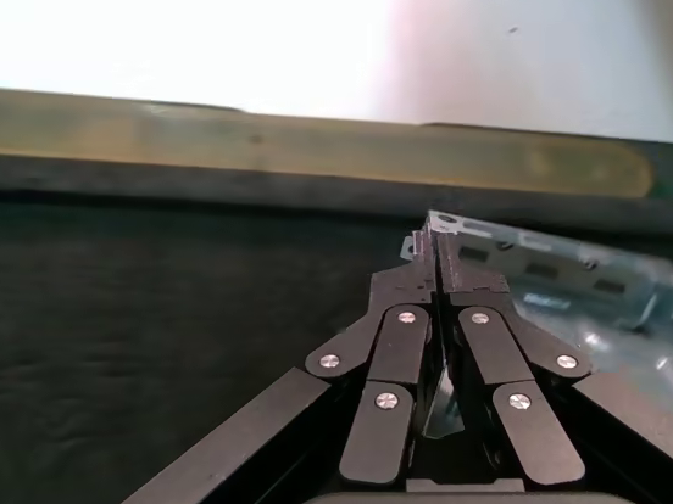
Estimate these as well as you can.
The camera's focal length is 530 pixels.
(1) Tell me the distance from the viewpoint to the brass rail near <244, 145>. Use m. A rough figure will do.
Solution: The camera is 0.29m from the brass rail near <244, 145>.
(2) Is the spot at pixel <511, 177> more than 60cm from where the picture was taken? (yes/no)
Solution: no
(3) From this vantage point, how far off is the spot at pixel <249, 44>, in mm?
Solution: The camera is 357mm from the spot at pixel <249, 44>.
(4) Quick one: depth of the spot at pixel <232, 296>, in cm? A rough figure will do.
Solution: The spot at pixel <232, 296> sits about 24cm away.
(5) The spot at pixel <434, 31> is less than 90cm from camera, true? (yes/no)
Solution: yes
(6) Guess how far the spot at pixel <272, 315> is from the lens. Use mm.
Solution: Depth: 241mm.
